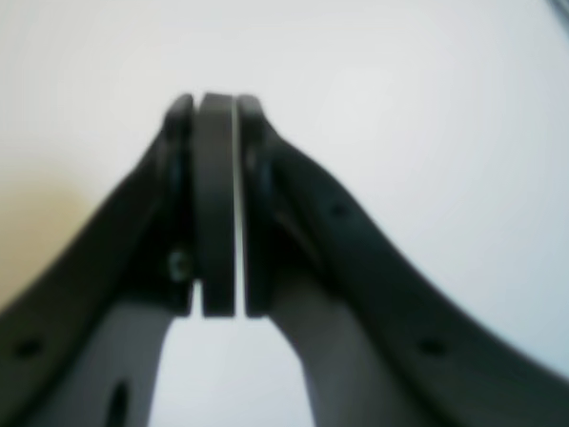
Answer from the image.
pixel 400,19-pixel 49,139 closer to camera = pixel 49,139
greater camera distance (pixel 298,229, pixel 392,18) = pixel 392,18
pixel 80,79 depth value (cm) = 19.4
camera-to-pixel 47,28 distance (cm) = 19.3
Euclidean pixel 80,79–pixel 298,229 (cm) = 14.8
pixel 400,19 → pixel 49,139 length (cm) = 21.7
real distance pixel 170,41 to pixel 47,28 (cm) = 5.2
